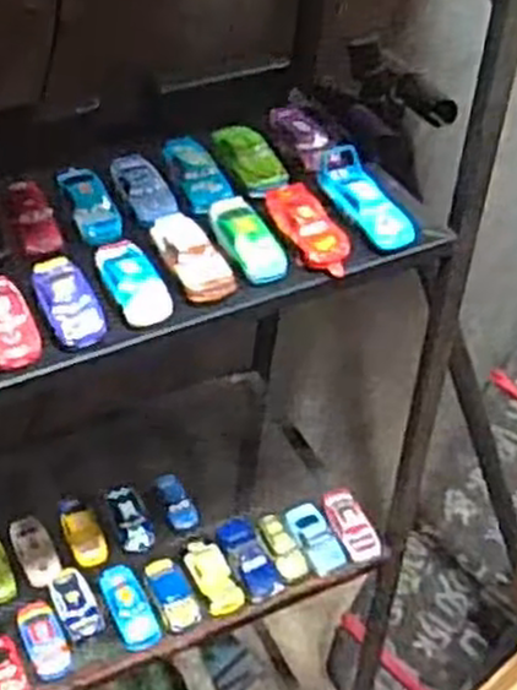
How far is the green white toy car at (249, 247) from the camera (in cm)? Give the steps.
Edge pixels: (219, 201), (277, 282)
Physical span ≈ 7.2 cm
Apparent span = √((277 − 219)² + (282 − 201)²) = 100 px
Focal length ≈ 920 px
Depth = focal length × physical span ÷ apparent span = 920 × 7.2 ÷ 100 = 66.2 cm
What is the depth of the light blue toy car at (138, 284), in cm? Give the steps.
Edge pixels: (109, 243), (158, 325)
Physical span ≈ 6.7 cm
Apparent span = √((158 − 109)² + (325 − 243)²) = 96 px
Depth = focal length × physical span ÷ apparent span = 920 × 6.7 ÷ 96 = 64.2 cm
